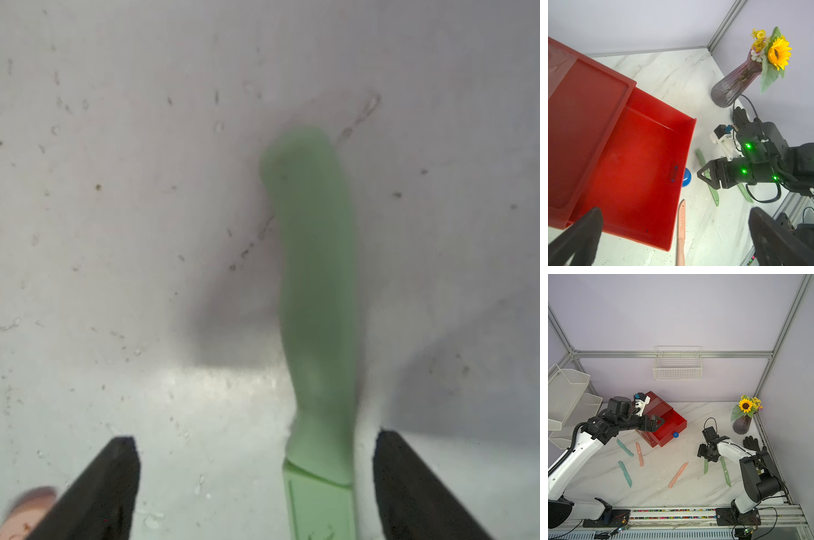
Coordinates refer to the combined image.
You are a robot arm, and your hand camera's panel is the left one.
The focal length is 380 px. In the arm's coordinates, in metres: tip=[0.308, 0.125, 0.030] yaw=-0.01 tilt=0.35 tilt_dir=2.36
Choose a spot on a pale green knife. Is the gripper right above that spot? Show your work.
Pale green knife: pixel (313, 291)
Spot straight below the gripper: (268, 410)
Error right in the picture ~ 0.013 m
Error up in the picture ~ 0.037 m
Picture right, in the arm's axes = (cos(yaw), sin(yaw)) = (cos(-0.01), sin(-0.01)) = (1.000, -0.010)
Picture up, in the arm's axes = (-sin(yaw), cos(yaw)) = (0.010, 1.000)
Move = error right * picture right + error up * picture up = 0.013 * (1.000, -0.010) + 0.037 * (0.010, 1.000) = (0.013, 0.037) m
Goal = tip + move = (0.308, 0.125) + (0.013, 0.037) = (0.321, 0.162) m
Distance to move = sqrt(0.013**2 + 0.037**2) = 0.039 m
Lined up (within 0.02 m)? 0.039 >= 0.02, so no
